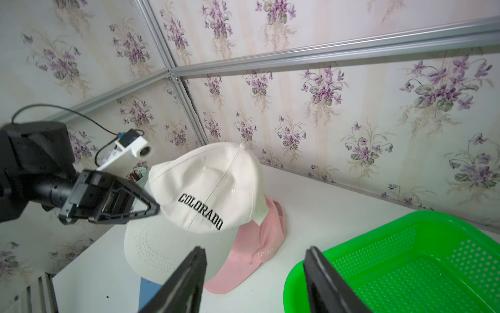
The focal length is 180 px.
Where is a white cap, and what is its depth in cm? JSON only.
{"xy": [207, 187], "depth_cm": 27.7}
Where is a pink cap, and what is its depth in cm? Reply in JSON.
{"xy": [259, 240], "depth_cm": 43.5}
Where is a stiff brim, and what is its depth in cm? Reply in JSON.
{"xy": [233, 273], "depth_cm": 43.5}
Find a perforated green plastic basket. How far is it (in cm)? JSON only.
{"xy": [422, 264], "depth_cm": 37.3}
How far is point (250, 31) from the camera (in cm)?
51.3
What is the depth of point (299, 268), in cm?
34.3
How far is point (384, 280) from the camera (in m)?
0.369
